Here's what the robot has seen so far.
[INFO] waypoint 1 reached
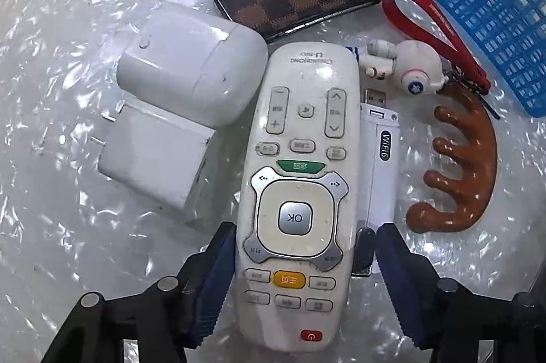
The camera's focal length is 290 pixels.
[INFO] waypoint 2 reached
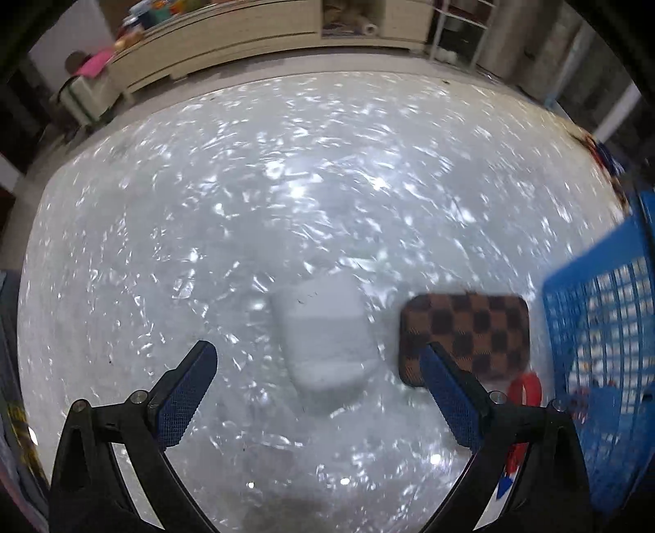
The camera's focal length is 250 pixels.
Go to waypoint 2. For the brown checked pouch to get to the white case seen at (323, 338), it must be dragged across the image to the left.
